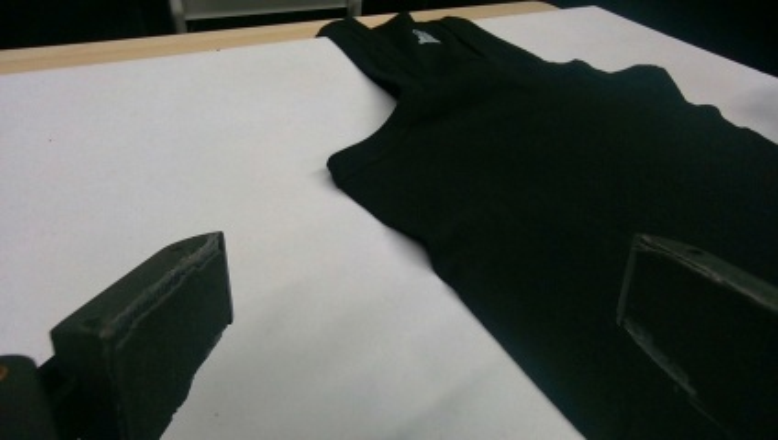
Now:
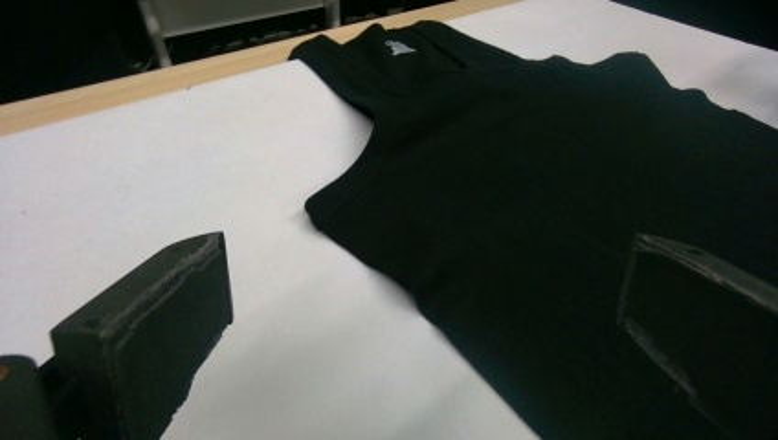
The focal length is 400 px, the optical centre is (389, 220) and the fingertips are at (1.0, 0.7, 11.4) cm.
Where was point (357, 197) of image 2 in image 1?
[378, 161]
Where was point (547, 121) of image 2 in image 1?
[565, 117]
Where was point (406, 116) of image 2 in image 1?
[430, 95]
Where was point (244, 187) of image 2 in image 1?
[268, 142]
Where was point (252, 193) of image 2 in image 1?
[275, 148]
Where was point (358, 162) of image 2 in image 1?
[381, 131]
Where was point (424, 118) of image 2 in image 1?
[447, 99]
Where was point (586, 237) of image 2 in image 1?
[596, 221]
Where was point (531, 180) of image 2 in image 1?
[546, 166]
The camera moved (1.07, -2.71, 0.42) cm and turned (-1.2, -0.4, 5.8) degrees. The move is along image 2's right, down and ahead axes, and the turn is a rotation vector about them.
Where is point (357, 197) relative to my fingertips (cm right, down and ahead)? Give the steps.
Same point in image 1: (378, 161)
Lens distortion: small
With the camera's turn undone = (378, 161) rotated by (1.2, 0.4, -5.8) degrees = (374, 154)
Disparity in y = 154 − 197 = -43 px
Pixels from centre = 154 − 220 = -66 px
Depth = (focal length × move down − pixels from centre × move ahead) / disparity = (400 × (-2.71) − (-66) × 0.42) / (-43) = (-1084 − (-27.72)) / (-43) = -1056.28 / (-43) = 24.6 cm
Right of the camera = (x − centre x) × depth / focal length = (357 − 389) × 24.6 / 400 = -2.0 cm
Down from the camera = (y − centre y) × depth / focal length = (197 − 220) × 24.6 / 400 = -1.4 cm
Offset = (right, down, depth) − fingertips = (-2.0, -1.4, 24.6) − (1.0, 0.7, 11.4) = (-3.0, -2.1, 13.2) cm
If I closed now, would that point be between the fingertips? no
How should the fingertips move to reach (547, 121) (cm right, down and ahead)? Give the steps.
Same point in image 1: (565, 117)
Lens distortion: small
With the camera's turn undone = (565, 117) rotated by (1.2, 0.4, -5.8) degrees = (558, 90)
Disparity in y = 90 − 121 = -31 px
Pixels from centre = 90 − 220 = -130 px
Depth = (focal length × move down − pixels from centre × move ahead) / disparity = (400 × (-2.71) − (-130) × 0.42) / (-31) = (-1084 − (-54.6)) / (-31) = -1029.4 / (-31) = 33.2 cm
Right of the camera = (x − centre x) × depth / focal length = (547 − 389) × 33.2 / 400 = 13.1 cm
Down from the camera = (y − centre y) × depth / focal length = (121 − 220) × 33.2 / 400 = -8.2 cm
Offset = (right, down, depth) − fingertips = (13.1, -8.2, 33.2) − (1.0, 0.7, 11.4) = (12.1, -8.9, 21.8) cm
If I closed now, would that point be between the fingertips? no
